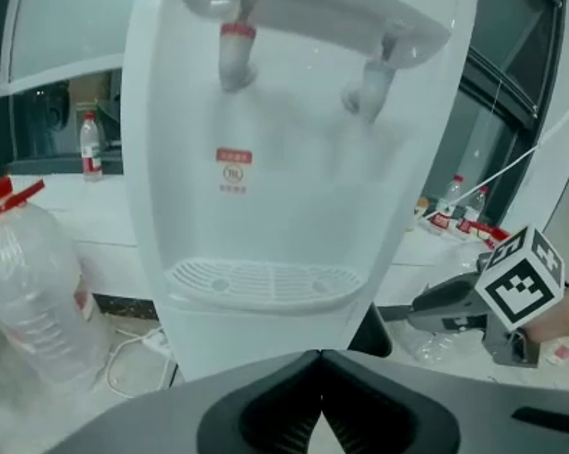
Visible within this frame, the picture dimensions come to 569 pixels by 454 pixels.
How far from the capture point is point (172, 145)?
20.0 cm

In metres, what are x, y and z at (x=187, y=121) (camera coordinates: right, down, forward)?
(-0.094, -0.101, 0.193)

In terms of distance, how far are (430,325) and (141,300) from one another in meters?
0.725

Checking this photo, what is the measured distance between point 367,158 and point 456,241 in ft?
2.280

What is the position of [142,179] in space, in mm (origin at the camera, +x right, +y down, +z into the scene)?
(-141, -49, 200)

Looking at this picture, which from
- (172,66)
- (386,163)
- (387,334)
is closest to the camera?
(172,66)

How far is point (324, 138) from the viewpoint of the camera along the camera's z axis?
20.5 cm

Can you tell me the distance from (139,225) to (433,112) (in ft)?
1.084

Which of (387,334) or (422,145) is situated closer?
(422,145)

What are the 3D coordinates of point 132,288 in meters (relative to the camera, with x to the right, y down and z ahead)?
(-0.454, 0.171, 0.568)

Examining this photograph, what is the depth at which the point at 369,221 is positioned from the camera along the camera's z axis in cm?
24.2

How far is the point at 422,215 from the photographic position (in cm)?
64.1

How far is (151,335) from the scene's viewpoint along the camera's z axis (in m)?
0.541

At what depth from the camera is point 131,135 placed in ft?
0.586

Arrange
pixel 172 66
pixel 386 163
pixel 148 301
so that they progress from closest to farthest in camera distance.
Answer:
1. pixel 172 66
2. pixel 386 163
3. pixel 148 301

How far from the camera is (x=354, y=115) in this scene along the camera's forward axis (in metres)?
0.192

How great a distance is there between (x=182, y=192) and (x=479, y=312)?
0.360 m

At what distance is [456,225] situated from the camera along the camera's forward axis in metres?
0.661

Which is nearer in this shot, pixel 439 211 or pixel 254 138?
pixel 254 138

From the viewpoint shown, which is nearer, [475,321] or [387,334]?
[475,321]

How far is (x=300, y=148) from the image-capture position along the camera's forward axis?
8.29 inches

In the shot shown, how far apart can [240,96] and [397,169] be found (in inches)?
6.85

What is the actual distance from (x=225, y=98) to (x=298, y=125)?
7.3 centimetres
